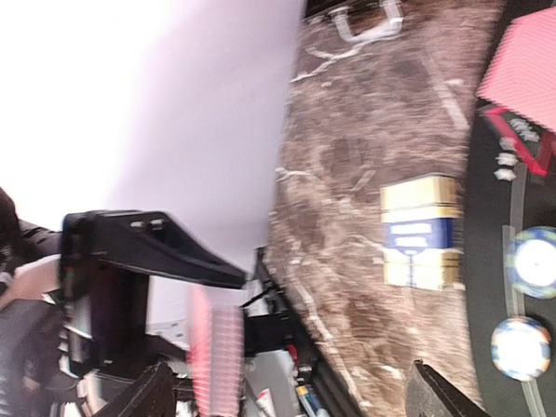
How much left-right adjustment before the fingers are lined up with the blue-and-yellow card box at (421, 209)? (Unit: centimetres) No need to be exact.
right: 10
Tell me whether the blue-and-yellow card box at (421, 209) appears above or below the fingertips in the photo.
above
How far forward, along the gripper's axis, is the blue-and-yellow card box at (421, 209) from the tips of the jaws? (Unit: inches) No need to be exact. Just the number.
6
